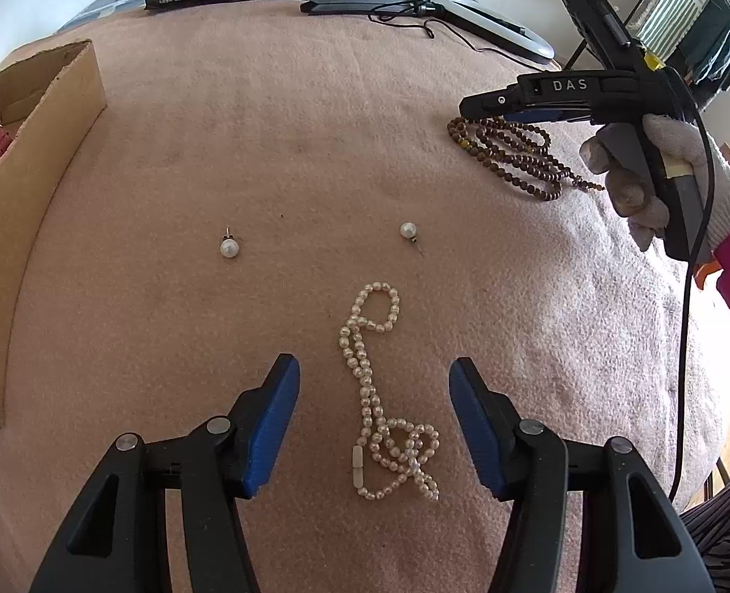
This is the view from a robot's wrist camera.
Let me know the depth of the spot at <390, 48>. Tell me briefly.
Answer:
Its depth is about 268mm.
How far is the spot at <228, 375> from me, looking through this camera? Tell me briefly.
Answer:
126mm.
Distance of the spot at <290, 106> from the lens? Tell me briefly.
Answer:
That's 196mm.
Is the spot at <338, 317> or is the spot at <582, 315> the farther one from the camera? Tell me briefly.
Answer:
The spot at <582, 315> is further away.
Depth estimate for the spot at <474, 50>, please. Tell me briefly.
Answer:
322mm, roughly.
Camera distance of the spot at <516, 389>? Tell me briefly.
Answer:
It's roughly 153mm from the lens.
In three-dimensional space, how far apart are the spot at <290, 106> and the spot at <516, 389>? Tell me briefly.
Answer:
Close to 228mm.
